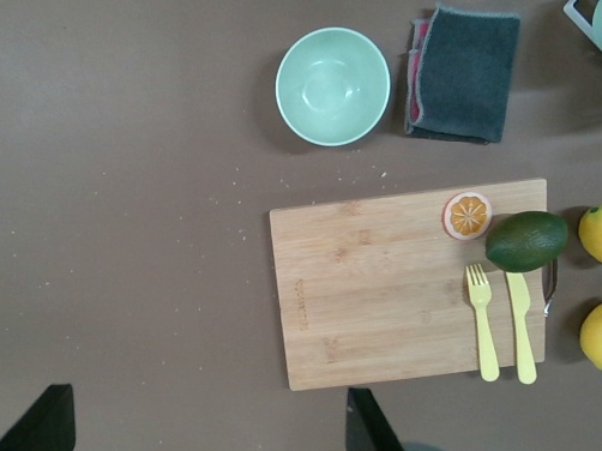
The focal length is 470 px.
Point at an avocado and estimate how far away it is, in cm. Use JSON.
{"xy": [525, 240], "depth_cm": 49.6}
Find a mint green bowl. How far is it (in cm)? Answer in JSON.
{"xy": [333, 83], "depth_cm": 51.9}
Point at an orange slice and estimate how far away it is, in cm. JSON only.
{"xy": [467, 215], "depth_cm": 54.4}
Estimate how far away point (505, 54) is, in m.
0.511
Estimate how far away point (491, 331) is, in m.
0.575
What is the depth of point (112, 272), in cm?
58.2
